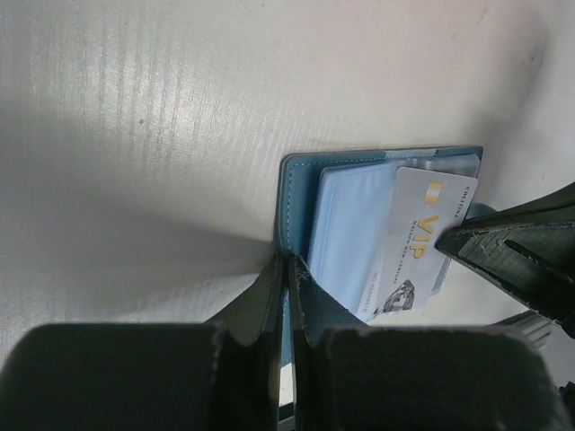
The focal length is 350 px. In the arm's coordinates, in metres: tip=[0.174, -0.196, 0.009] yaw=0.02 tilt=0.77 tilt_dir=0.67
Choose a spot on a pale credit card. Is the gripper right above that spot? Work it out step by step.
Pale credit card: pixel (432, 201)
Going straight down, the gripper lands at: (280, 257)
Error right in the image ≈ 0.090 m
Error up in the image ≈ 0.007 m
Image right, in the arm's axes = (cos(yaw), sin(yaw)) = (cos(0.02), sin(0.02)) = (1.000, 0.020)
Image up, in the arm's axes = (-sin(yaw), cos(yaw)) = (-0.020, 1.000)
Move = error right · image right + error up · image up = 0.090 · (1.000, 0.020) + 0.007 · (-0.020, 1.000) = (0.090, 0.009) m
Target = tip + move = (0.174, -0.196) + (0.090, 0.009) = (0.264, -0.187) m
Distance to move = √(0.090² + 0.009²) = 0.090 m
Lined up (within 0.02 m)? 0.090 ≥ 0.02, so no
